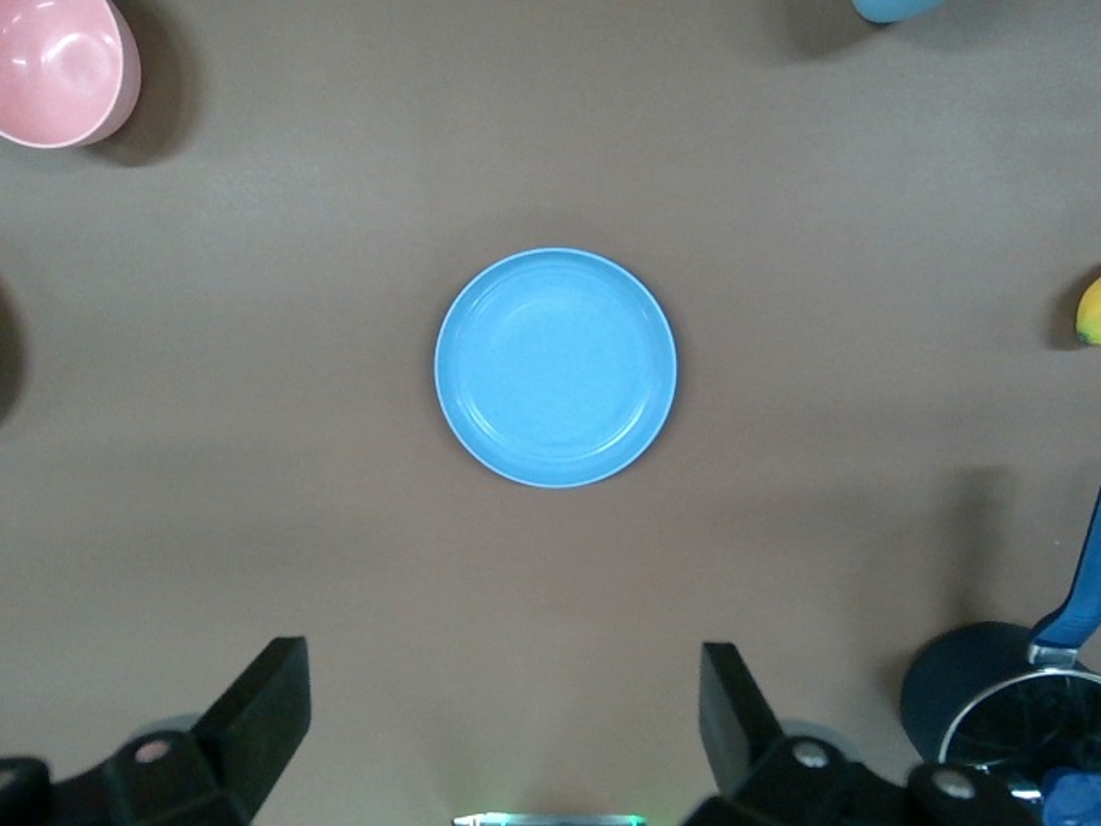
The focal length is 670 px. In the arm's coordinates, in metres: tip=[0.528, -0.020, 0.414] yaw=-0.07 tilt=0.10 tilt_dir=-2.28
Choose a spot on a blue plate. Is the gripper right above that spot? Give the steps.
Blue plate: pixel (556, 353)
Going straight down, the gripper lands at: (566, 390)
Gap right in the image ≈ -0.008 m
Gap up in the image ≈ 0.032 m
Image right, in the arm's axes = (cos(yaw), sin(yaw)) = (cos(-0.07), sin(-0.07)) = (0.998, -0.070)
Image up, in the arm's axes = (-sin(yaw), cos(yaw)) = (0.070, 0.998)
Move = gap right × image right + gap up × image up = -0.008 × (0.998, -0.070) + 0.032 × (0.070, 0.998) = (-0.006, 0.032) m
Goal = tip + move = (0.528, -0.020) + (-0.006, 0.032) = (0.522, 0.012) m
Length of the move = √((-0.006)² + 0.032²) = 0.033 m
Lined up (within 0.02 m)? 0.033 ≥ 0.02, so no
